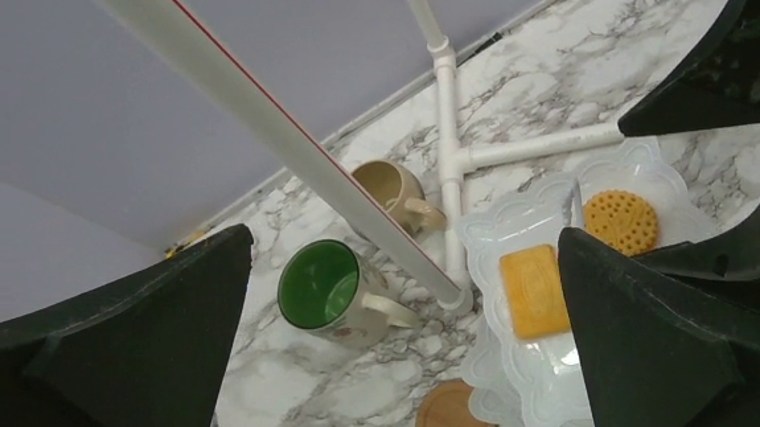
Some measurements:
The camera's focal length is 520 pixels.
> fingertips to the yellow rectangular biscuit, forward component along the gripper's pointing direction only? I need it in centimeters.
8.5 centimetres
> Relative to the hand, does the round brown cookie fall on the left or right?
Right
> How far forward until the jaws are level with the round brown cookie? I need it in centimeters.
10.4 centimetres
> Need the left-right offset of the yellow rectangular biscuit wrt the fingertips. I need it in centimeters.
Right by 7.4 centimetres
